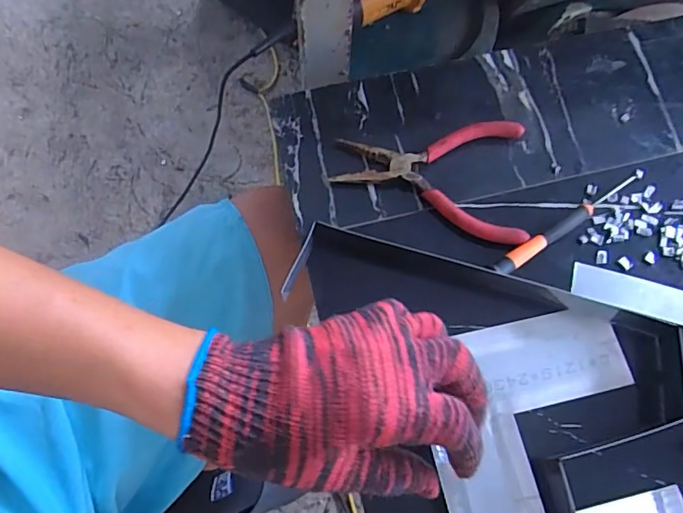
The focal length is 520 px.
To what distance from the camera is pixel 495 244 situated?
38.1 cm

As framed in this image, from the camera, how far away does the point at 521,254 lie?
1.224 ft

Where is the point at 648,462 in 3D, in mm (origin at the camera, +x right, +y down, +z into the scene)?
(197, 132, 335)

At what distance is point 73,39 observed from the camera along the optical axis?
1161 mm

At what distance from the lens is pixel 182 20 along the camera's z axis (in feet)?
3.849

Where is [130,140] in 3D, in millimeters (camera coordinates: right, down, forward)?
(-433, -238, 1075)

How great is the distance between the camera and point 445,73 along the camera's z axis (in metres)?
0.440

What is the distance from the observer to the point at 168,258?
44.3cm

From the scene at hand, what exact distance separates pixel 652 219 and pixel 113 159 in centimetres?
98.1

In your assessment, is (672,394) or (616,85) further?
(616,85)

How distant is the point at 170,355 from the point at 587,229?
305mm

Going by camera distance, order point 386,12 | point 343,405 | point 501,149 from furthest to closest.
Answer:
point 386,12 > point 501,149 > point 343,405

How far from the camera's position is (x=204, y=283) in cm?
43.4

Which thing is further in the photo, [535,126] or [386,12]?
[386,12]

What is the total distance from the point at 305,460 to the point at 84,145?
1017mm

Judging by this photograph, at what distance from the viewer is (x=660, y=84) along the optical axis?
443 mm

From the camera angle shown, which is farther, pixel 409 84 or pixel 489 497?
pixel 409 84

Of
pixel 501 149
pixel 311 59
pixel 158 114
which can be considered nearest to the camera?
pixel 501 149

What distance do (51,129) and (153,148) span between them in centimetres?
21.2

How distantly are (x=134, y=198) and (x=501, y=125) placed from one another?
0.838m

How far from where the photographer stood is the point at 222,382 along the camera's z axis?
26.4 centimetres

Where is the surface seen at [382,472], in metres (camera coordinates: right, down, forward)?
(0.021, 0.113, 0.274)

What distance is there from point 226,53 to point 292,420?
3.466 feet
